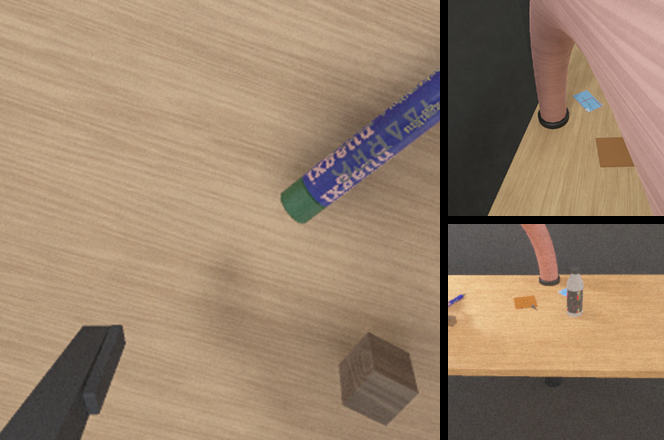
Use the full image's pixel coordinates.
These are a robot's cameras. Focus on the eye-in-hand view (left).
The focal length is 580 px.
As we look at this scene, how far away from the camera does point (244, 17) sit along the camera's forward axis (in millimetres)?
220

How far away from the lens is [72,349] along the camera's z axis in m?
0.120

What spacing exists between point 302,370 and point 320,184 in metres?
0.121

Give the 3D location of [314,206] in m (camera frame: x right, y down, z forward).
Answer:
(0.040, -0.006, 0.241)

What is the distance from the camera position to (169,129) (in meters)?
0.249

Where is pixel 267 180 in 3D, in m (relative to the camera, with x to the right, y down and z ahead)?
(0.021, -0.017, 0.257)

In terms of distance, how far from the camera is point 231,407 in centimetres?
33.2

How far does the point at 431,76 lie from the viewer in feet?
0.699

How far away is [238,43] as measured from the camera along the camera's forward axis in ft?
0.741

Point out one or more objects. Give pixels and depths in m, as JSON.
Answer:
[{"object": "cube", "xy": [377, 379], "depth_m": 0.275}, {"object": "marker", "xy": [417, 111], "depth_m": 0.214}]

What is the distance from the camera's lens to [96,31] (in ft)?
0.758

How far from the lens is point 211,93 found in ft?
0.782
